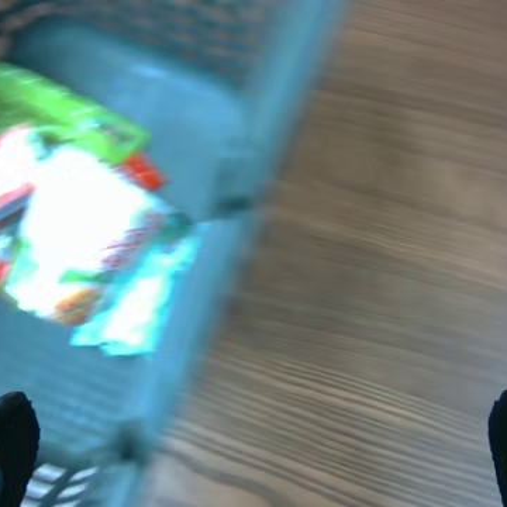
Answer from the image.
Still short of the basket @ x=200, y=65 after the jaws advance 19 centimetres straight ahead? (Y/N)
Y
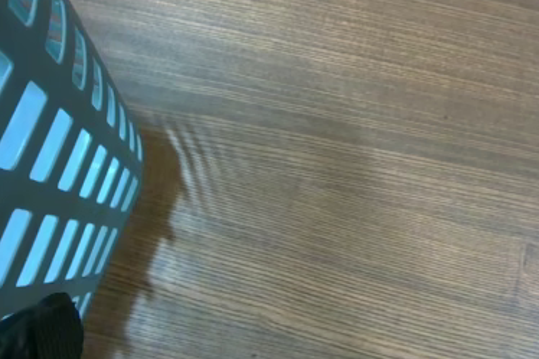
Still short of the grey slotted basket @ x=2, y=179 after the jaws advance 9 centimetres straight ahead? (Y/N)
N
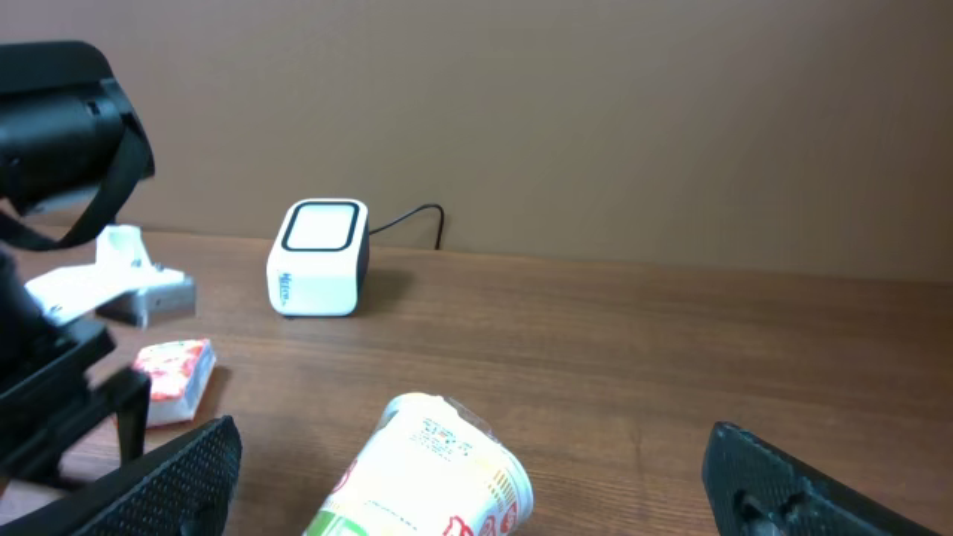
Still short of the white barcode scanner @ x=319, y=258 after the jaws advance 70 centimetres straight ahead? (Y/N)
N
